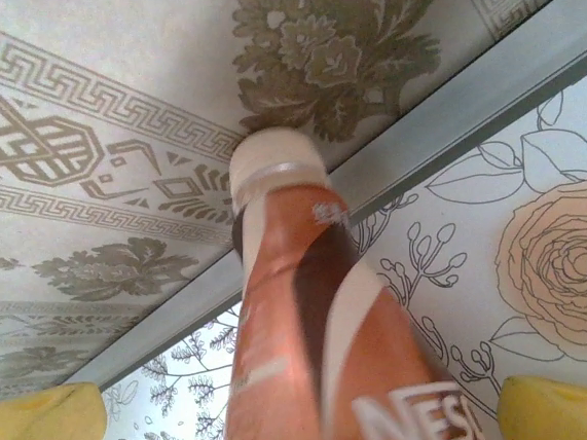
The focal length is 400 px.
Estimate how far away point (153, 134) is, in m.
0.123
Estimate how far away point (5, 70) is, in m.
0.092
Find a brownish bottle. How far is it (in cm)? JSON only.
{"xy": [340, 407], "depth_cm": 6.6}
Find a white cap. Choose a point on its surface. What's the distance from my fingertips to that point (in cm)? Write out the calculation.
Where the fingertips would meet: at (302, 398), depth ≈ 9.3 cm
White cap: at (265, 148), depth ≈ 12.5 cm
Ahead = object depth − fingertip depth = 12.5 − 9.3 = 3.2 cm
Right of the fingertips ≈ -1.1 cm
Down from the fingertips ≈ -6.6 cm
Total distance = √(ahead² + right² + down²) = √(3.2² + (-1.1)² + (-6.6)²) = 7.4 cm
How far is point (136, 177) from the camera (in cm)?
13.8
